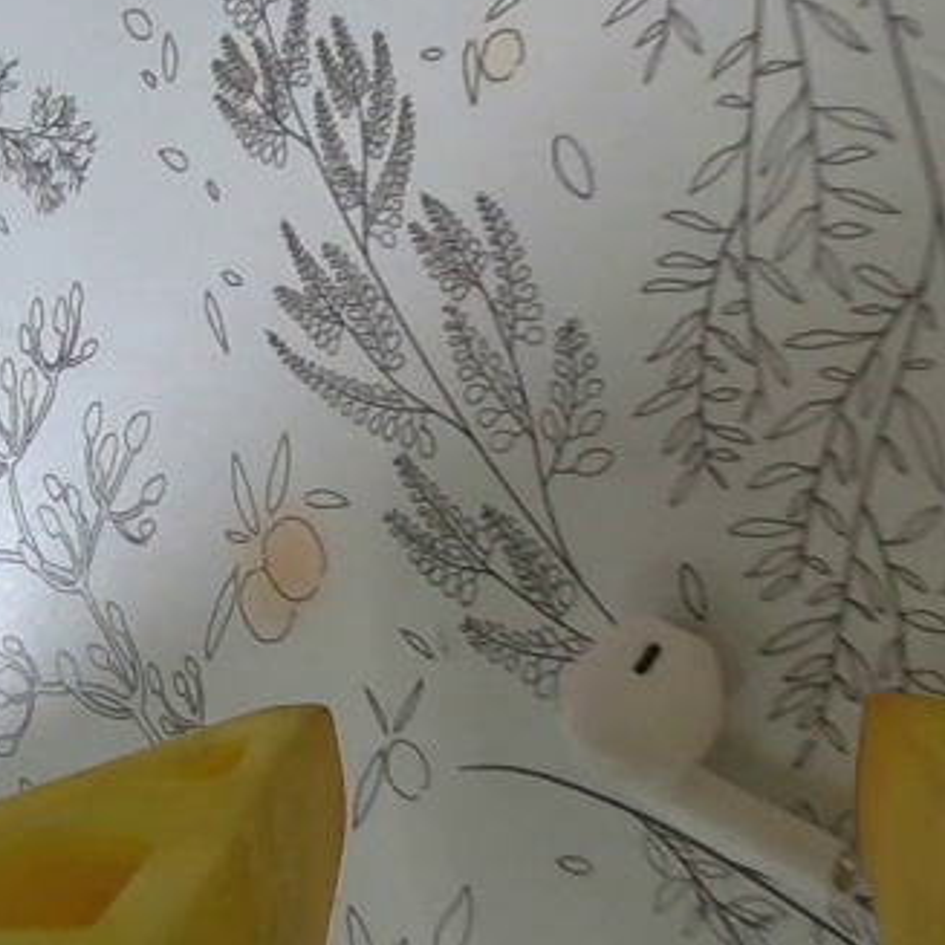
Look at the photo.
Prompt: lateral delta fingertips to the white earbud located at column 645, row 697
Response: Right by 0.5 centimeters

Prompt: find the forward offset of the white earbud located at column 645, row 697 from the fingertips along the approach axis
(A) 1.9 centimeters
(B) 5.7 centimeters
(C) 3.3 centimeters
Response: (A)

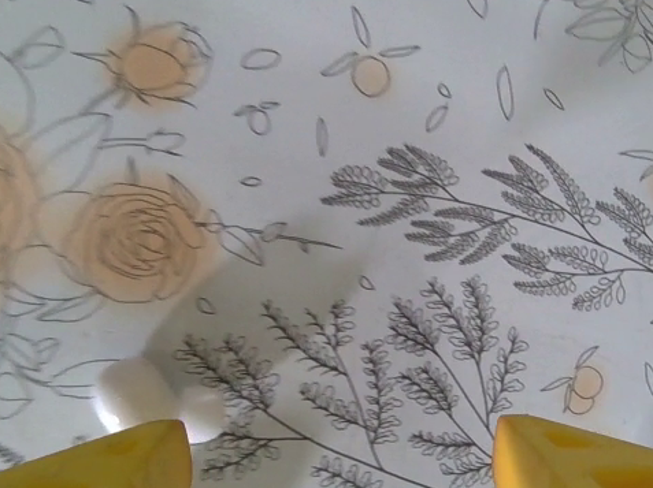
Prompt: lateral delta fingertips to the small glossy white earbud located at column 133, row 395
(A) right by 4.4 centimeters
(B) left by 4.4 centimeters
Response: (B)

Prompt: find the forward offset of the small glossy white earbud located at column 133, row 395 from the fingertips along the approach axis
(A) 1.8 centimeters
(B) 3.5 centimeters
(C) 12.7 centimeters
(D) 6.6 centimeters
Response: (A)

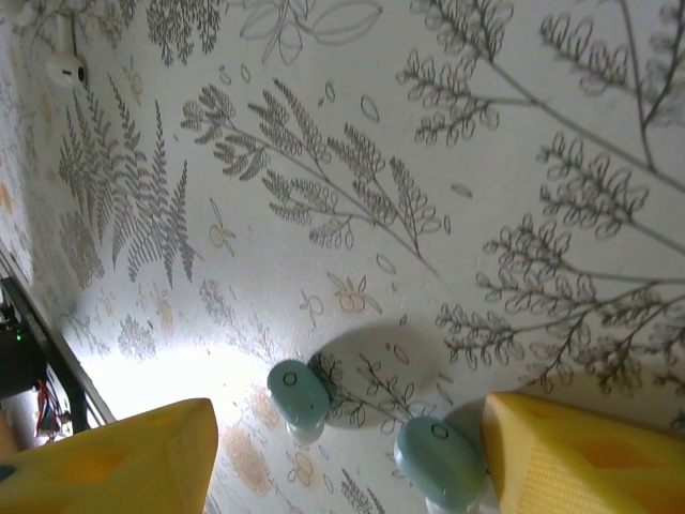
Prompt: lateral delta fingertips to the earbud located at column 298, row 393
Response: Left by 1.5 centimeters

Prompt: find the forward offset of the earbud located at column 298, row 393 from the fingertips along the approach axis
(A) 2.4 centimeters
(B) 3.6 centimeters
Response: (A)

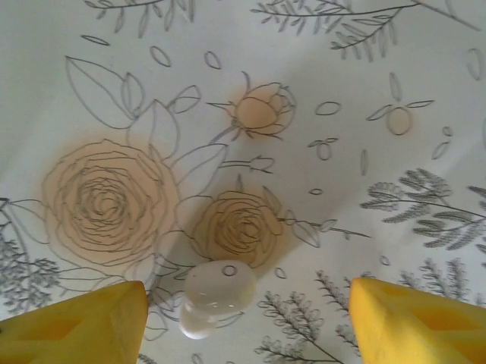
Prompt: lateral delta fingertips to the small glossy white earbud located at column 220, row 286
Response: Left by 0.9 centimeters

